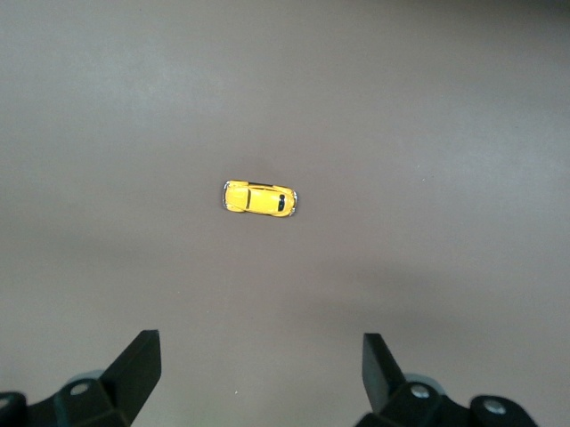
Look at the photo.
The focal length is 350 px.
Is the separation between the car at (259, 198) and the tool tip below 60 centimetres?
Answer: Yes
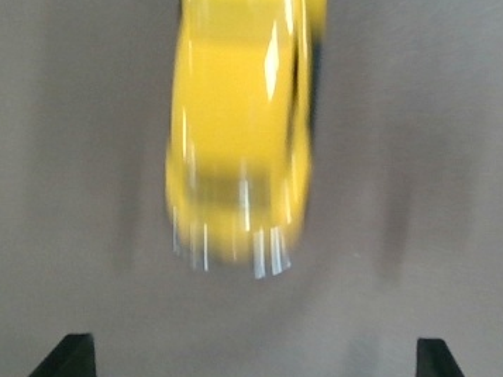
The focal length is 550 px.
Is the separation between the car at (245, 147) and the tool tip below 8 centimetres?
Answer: Yes
